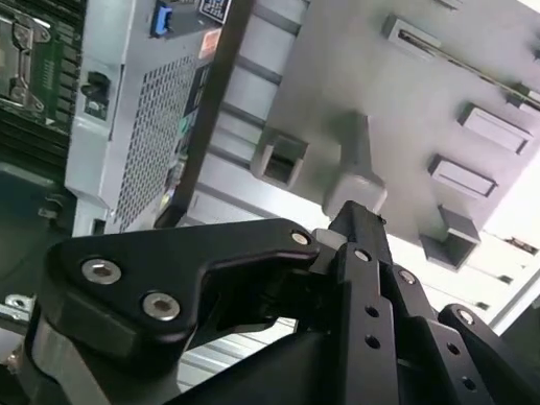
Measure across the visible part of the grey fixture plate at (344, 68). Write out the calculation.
Physical size ≈ 21.4 cm
Opposite edges: (292, 50), (536, 151)
Size in pixels = √((536 - 292)² + (151 - 50)²) = 264 px
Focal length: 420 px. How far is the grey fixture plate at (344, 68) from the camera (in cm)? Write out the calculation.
Distance = focal length × physical size / size in pixels = 420 × 21.4 / 264 = 34.0 cm
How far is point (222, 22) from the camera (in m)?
0.293
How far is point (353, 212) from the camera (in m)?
0.159
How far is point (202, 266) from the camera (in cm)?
8.8
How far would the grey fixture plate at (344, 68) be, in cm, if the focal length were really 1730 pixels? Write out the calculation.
Distance = focal length × physical size / size in pixels = 1730 × 21.4 / 264 = 140.2 cm
